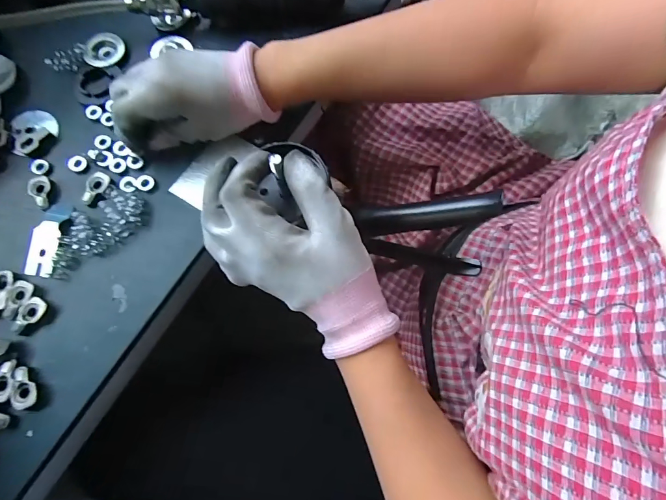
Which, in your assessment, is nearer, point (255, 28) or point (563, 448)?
point (563, 448)

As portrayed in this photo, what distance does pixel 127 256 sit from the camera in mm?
303

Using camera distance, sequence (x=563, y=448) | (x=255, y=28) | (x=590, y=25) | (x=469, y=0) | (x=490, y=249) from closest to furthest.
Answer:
1. (x=563, y=448)
2. (x=590, y=25)
3. (x=469, y=0)
4. (x=490, y=249)
5. (x=255, y=28)

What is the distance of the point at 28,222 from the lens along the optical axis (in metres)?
0.306

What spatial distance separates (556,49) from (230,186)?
25.2 centimetres

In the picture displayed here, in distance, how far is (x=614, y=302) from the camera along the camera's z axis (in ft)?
0.556

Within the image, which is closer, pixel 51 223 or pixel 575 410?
pixel 575 410

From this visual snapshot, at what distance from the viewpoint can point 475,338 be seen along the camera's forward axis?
30.4 centimetres

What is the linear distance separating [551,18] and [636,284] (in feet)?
0.656

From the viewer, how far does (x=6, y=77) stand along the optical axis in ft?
1.114

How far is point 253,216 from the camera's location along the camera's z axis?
8.52 inches

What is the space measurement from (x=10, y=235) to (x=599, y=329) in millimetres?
415

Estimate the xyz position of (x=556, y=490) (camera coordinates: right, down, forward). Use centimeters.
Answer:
(9.8, 10.6, 16.3)

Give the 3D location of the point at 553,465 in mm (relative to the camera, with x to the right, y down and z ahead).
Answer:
(99, 96, 166)

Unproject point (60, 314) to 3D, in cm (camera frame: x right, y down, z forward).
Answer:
(-21.1, 5.0, 28.7)

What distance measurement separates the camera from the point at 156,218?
31.2cm

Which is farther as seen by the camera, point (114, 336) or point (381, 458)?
point (114, 336)

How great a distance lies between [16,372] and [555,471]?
0.343m

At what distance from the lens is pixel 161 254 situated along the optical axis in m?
0.304

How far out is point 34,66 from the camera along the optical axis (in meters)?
0.358

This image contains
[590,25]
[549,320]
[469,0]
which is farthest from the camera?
[469,0]

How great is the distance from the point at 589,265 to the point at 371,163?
25.9 cm

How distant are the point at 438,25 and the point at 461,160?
0.502 feet
